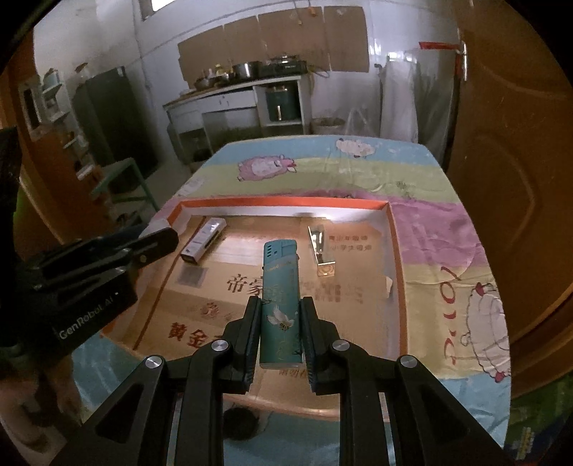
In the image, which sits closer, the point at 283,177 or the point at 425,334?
the point at 425,334

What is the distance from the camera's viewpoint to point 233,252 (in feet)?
0.873

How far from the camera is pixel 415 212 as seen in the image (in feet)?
0.899

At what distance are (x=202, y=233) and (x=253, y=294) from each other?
11.8cm

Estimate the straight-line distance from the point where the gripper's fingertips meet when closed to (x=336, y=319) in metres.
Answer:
0.083

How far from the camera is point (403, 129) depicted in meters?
1.035

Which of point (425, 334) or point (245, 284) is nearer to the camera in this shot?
point (425, 334)

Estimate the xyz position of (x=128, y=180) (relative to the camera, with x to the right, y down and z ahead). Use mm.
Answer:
(-1703, -722, 1930)

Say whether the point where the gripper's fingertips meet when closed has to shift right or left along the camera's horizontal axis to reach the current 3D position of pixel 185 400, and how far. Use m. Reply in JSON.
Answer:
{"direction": "left", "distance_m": 0.031}

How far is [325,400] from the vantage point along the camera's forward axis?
144mm

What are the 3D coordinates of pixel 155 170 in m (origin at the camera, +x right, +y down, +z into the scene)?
(-1.591, -0.933, 2.320)

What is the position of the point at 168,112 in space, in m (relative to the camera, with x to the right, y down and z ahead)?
(-1.022, -1.195, 1.521)

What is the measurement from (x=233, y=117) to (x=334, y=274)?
1991 millimetres

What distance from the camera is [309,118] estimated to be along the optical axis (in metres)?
1.565

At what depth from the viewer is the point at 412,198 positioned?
0.296 meters

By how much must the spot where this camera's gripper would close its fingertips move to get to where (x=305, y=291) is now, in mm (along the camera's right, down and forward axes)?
(21, 8, 84)

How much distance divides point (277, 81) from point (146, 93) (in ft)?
5.979

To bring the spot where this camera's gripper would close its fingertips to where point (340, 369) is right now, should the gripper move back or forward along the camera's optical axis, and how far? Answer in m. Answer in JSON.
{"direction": "back", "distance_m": 0.058}

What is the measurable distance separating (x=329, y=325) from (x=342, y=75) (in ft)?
6.683

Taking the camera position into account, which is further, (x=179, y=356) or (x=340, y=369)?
(x=179, y=356)

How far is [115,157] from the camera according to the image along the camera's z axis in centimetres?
177.0

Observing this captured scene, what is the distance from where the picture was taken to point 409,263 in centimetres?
22.0

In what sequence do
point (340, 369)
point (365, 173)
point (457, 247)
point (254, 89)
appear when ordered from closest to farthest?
1. point (340, 369)
2. point (457, 247)
3. point (365, 173)
4. point (254, 89)

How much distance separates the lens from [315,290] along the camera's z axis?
21.2 cm

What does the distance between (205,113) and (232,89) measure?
35.0 centimetres

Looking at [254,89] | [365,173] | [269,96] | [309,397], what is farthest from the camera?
[269,96]

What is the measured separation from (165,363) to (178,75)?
265.4 centimetres
